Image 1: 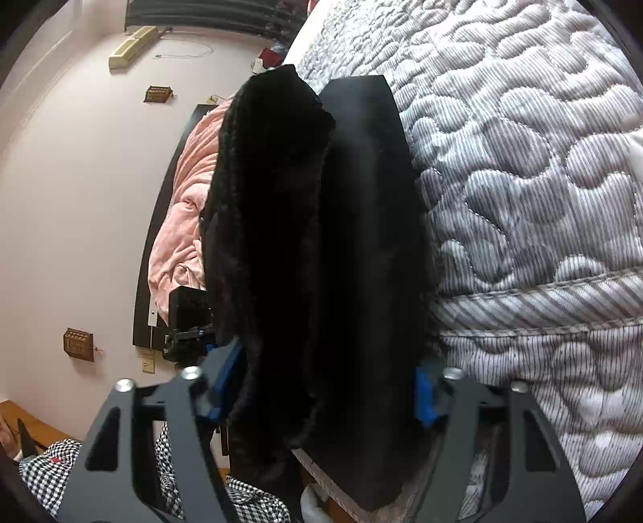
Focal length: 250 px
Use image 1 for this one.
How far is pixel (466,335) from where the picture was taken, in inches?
About 3.4 inches

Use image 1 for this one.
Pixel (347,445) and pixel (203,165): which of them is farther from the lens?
Pixel (203,165)

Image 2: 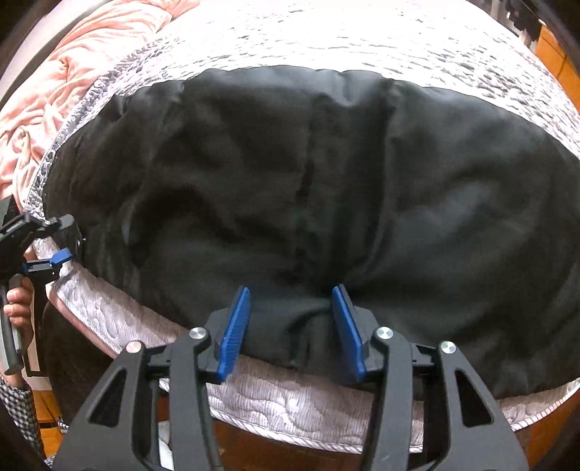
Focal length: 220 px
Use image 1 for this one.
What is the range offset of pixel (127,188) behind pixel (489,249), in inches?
About 51.4 inches

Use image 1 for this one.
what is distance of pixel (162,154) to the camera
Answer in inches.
About 61.1 inches

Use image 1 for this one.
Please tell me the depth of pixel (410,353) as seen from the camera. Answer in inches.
About 3.4 inches

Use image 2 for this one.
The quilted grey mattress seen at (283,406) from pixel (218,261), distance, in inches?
About 4.6 inches

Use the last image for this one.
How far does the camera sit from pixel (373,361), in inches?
About 2.6 inches

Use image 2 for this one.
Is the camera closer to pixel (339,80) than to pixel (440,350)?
No

